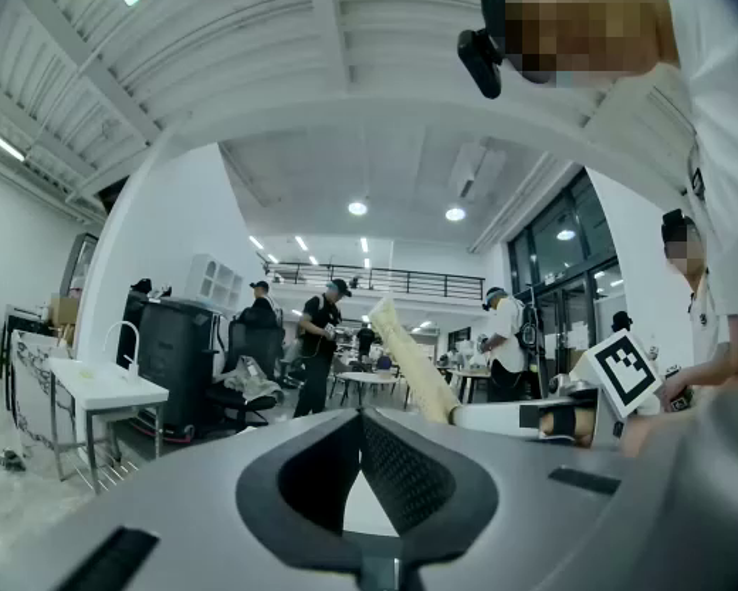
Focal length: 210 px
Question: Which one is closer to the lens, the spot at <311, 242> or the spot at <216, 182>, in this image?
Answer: The spot at <216, 182>.

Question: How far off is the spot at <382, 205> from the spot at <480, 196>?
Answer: ~2.95 metres.

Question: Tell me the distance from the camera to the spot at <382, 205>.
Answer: ~6.57 metres.

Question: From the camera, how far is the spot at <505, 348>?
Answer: ~1.75 metres.

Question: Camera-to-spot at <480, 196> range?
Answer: ~5.22 metres.

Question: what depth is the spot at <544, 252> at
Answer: ~4.49 metres.

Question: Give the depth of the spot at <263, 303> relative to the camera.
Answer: ~2.53 metres.

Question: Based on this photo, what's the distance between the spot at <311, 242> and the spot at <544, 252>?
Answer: ~7.51 metres.

